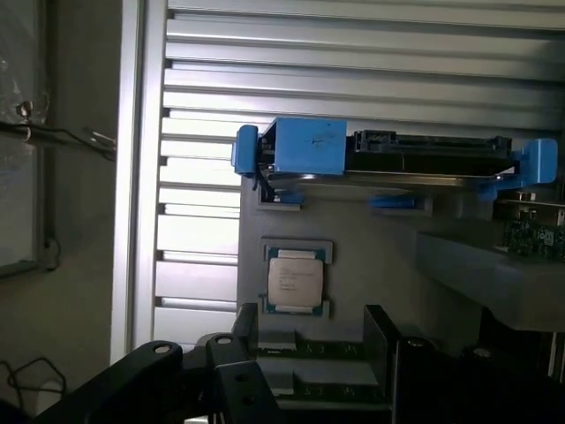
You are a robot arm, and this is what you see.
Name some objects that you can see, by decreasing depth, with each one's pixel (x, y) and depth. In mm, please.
1. gray mounting plate: [374, 253], 282 mm
2. gray plastic block: [290, 244], 274 mm
3. green circuit board: [305, 348], 273 mm
4. gray plastic block: [280, 383], 273 mm
5. gray plastic block: [277, 340], 271 mm
6. green circuit board: [523, 238], 236 mm
7. gray plastic block: [522, 293], 145 mm
8. blue and black fixture: [303, 150], 127 mm

